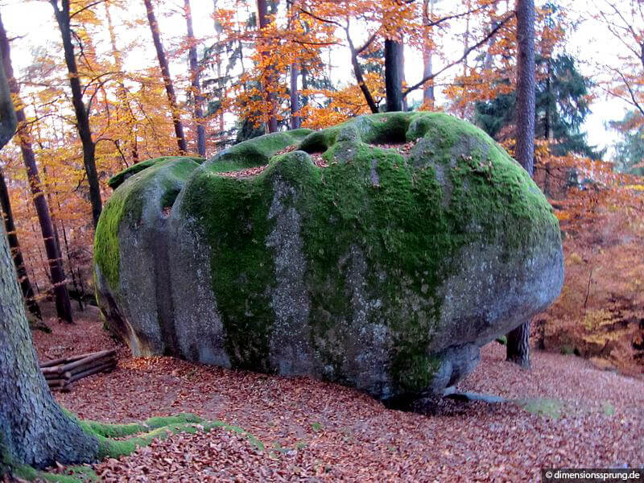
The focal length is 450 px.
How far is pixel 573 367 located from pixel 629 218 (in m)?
4.41

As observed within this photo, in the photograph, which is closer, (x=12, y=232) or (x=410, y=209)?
(x=410, y=209)

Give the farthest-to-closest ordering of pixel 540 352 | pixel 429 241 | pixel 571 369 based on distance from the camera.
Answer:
pixel 540 352 → pixel 571 369 → pixel 429 241

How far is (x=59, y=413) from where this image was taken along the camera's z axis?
12.2 feet

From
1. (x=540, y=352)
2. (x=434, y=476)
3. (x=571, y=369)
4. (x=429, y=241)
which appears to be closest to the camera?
(x=434, y=476)

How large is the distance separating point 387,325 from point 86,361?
19.2ft

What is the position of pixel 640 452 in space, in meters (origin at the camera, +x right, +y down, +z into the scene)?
(4.57, 3.04, 6.46)

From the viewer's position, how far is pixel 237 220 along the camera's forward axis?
25.1 ft

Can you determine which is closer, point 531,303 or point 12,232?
point 531,303

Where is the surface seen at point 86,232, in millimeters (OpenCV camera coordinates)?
(-9655, -380, 18453)

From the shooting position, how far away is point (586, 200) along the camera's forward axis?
1270cm

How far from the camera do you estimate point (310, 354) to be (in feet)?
23.9

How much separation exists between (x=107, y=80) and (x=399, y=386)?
10.1 metres

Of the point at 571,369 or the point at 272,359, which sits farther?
the point at 571,369

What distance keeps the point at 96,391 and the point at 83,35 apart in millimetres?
10306

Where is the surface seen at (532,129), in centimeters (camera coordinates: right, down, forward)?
(486, -259, 1040)

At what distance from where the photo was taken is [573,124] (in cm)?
1778

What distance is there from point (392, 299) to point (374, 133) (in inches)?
124

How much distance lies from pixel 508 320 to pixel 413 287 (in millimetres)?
1893

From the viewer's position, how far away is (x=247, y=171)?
8.29m

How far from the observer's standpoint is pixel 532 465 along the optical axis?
5.63m

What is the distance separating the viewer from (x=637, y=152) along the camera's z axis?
25.0m

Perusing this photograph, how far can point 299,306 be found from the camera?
7.25m
